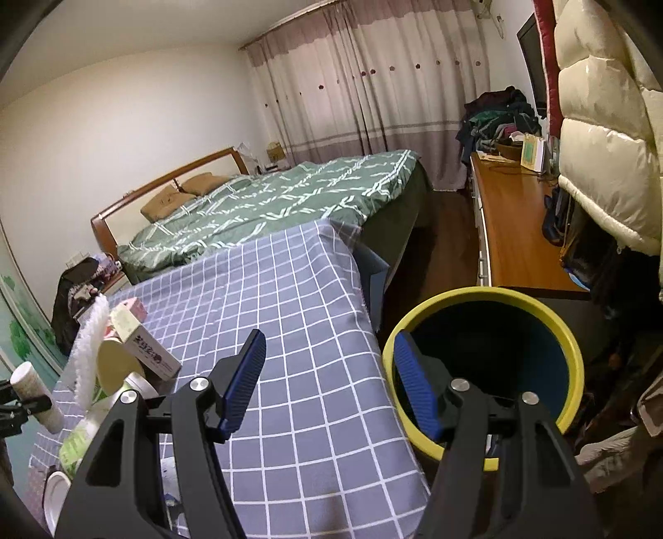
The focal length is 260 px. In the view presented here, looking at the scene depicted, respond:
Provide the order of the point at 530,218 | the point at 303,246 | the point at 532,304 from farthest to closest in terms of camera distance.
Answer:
1. the point at 530,218
2. the point at 303,246
3. the point at 532,304

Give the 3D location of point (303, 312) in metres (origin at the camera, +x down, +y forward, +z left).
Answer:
(0.045, 0.279, 0.028)

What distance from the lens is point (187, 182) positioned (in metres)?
2.215

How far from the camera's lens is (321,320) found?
26.0 centimetres

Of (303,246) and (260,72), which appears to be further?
(260,72)

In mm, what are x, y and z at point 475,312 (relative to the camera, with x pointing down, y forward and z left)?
(56, 302, -198)

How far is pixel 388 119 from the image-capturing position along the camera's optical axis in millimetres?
2409

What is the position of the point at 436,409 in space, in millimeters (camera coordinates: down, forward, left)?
(43, 66, -34)

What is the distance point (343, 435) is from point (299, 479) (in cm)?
4.6

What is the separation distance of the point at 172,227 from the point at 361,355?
1.991 m

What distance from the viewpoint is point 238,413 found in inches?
2.95

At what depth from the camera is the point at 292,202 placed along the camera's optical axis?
1.304m

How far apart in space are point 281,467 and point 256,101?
388.4cm

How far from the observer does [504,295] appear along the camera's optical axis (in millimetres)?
274

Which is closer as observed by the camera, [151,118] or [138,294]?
[138,294]

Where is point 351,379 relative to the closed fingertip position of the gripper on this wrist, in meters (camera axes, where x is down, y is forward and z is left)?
(0.050, 0.061, -0.017)

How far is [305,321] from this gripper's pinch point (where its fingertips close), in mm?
140

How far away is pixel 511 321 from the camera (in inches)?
10.75

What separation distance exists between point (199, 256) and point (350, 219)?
2.291ft

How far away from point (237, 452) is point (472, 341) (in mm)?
329

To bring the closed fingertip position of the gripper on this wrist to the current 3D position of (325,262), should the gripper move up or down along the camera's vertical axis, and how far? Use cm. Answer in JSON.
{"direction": "up", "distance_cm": 4.8}

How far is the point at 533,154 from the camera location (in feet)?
3.133

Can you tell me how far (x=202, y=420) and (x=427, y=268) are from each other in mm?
1696

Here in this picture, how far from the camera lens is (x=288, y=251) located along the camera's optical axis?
388 mm

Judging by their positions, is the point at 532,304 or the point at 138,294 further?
the point at 138,294

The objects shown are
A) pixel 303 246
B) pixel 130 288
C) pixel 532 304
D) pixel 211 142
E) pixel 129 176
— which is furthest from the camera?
pixel 211 142

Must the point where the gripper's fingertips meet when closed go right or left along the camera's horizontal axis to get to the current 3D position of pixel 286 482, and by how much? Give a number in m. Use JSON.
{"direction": "left", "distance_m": 0.030}
